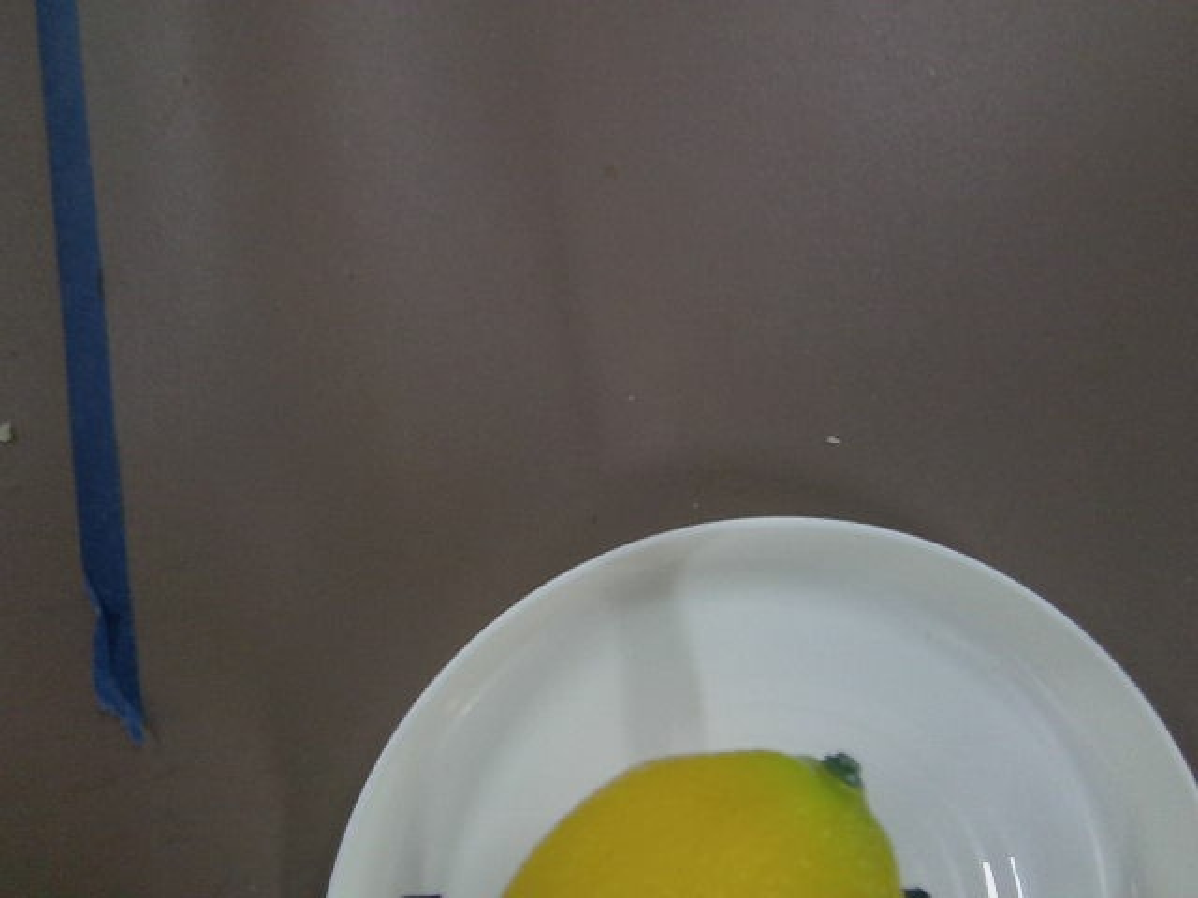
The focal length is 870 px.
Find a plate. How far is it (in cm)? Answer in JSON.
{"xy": [1051, 711], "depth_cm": 18.3}
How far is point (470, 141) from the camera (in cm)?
19.6
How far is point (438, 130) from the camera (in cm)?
19.6
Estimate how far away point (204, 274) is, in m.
0.193
